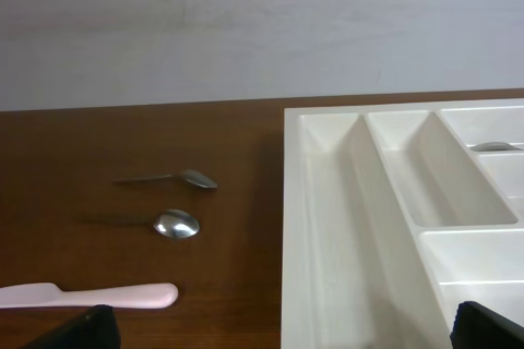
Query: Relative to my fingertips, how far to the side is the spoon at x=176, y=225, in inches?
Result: Probably 4.1 inches to the left.
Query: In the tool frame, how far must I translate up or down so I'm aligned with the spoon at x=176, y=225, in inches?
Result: It's 3.7 inches down in the gripper's frame.
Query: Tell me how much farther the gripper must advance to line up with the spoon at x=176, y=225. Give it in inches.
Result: Approximately 8.3 inches.
